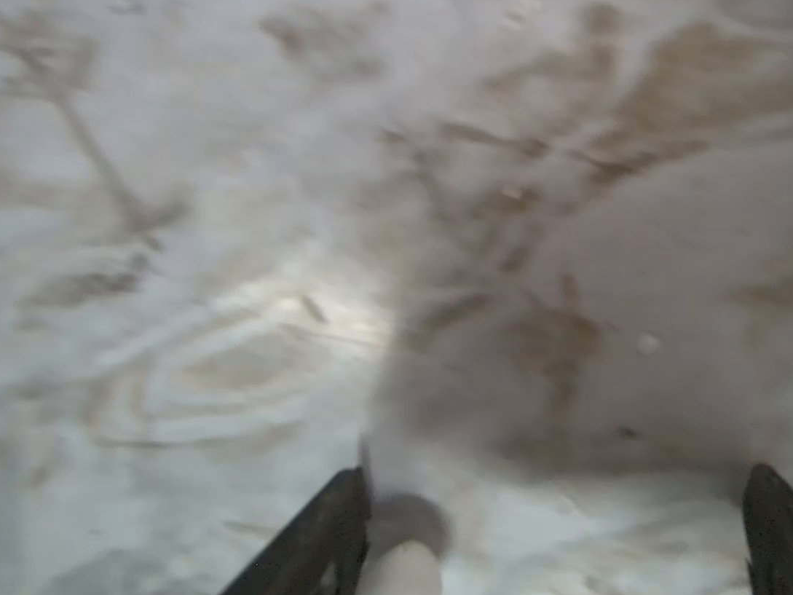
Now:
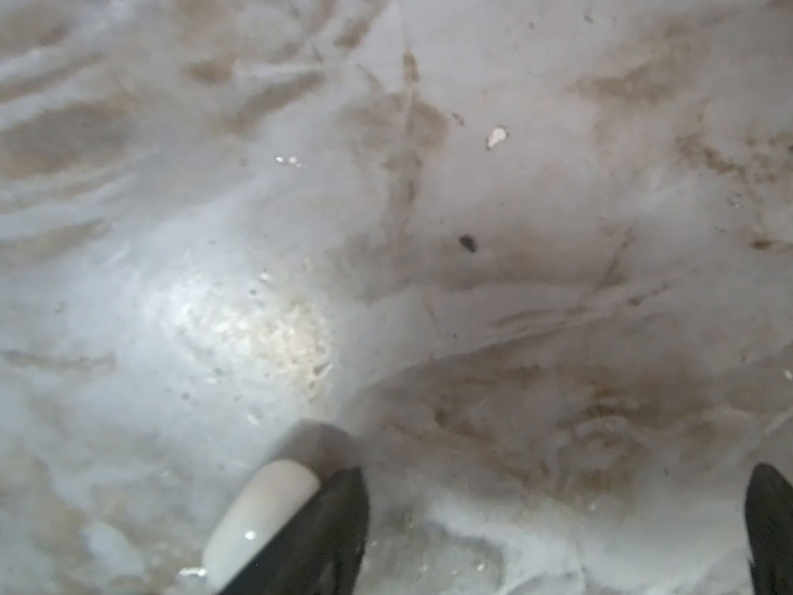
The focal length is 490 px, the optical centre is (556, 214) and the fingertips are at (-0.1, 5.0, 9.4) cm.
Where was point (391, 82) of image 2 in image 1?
[550, 299]
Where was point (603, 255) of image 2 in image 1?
[750, 446]
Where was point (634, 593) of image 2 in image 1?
out of view
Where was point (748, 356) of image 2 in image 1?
out of view
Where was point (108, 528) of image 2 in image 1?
out of view
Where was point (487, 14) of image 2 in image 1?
[643, 234]
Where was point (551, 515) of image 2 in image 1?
out of view
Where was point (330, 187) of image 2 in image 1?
[492, 391]
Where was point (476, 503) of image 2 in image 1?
out of view
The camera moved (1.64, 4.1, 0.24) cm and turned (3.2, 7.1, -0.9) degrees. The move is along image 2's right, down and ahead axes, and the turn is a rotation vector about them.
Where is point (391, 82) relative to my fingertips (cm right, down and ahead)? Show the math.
In image 1: (550, 299)
Lens distortion: small
Without the rotation = (550, 299) rotated by (-3.2, -7.1, 0.9) degrees = (487, 328)
Shift in y = 328 − 82 = 246 px
Pixels from centre = 328 − 214 = 114 px
Depth = (focal length × move down − pixels from centre × move ahead) ÷ shift = (490 × 4.1 − 114 × 0.24) ÷ 246 = (2009 − 27.36) ÷ 246 = 1981.64 ÷ 246 = 8.1 cm
Right of the camera ≈ -2.7 cm
Down from the camera ≈ -2.0 cm
Offset = (right, down, depth) − fingertips = (-2.7, -2.0, 8.1) − (-0.1, 5.0, 9.4) = (-2.6, -7.0, -1.3) cm
If I closed now, would that point be between the fingertips? no
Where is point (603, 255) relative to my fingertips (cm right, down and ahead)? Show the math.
In image 1: (750, 446)
Lens distortion: small
Without the rotation = (750, 446) rotated by (-3.2, -7.1, 0.9) degrees = (683, 473)
Shift in y = 473 − 255 = 218 px
Pixels from centre = 473 − 214 = 259 px
Depth = (focal length × move down − pixels from centre × move ahead) ÷ shift = (490 × 4.1 − 259 × 0.24) ÷ 218 = (2009 − 62.16) ÷ 218 = 1946.84 ÷ 218 = 8.9 cm
Right of the camera = (x − centre x) × depth ÷ focal length = (603 − 556) × 8.9 ÷ 490 = 0.9 cm
Down from the camera = (y − centre y) × depth ÷ focal length = (255 − 214) × 8.9 ÷ 490 = 0.7 cm
Offset = (right, down, depth) − fingertips = (0.9, 0.7, 8.9) − (-0.1, 5.0, 9.4) = (1.0, -4.3, -0.5) cm
If I closed now, would that point be between the fingertips? no
